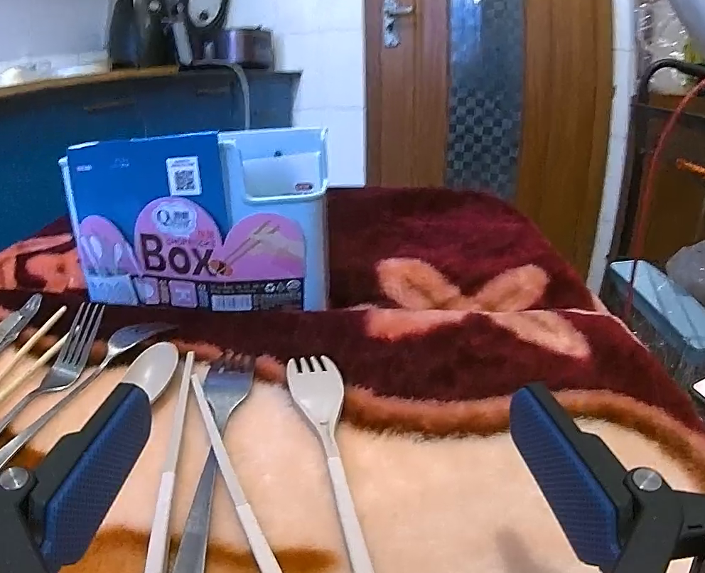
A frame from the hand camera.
[INFO] true distance the steel fork located at [200, 512] to the spot at [180, 188]: 0.187 metres
[INFO] viewer distance to the steel fork located at [200, 512]: 0.142 metres
[INFO] Distance (the spot at [162, 146], the spot at [573, 332]): 0.280 metres
[INFO] front-most of the wooden door located at [484, 32], the spot at [162, 146]: the spot at [162, 146]
[INFO] the beige spork located at [335, 451] depth from viewpoint: 0.171 metres
[INFO] the pale blue utensil box located at [200, 231] camera depth: 0.255 metres
